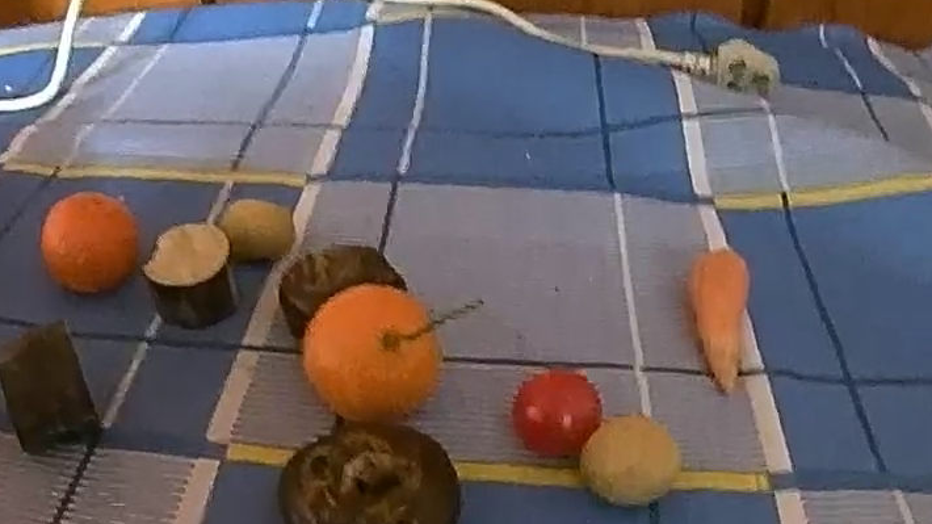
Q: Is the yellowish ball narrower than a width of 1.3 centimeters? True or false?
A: false
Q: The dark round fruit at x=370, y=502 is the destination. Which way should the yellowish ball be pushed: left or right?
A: left
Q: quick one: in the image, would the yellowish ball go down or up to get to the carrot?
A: up
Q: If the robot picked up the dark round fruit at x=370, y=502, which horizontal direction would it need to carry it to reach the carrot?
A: right
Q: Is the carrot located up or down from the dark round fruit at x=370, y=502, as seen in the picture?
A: up
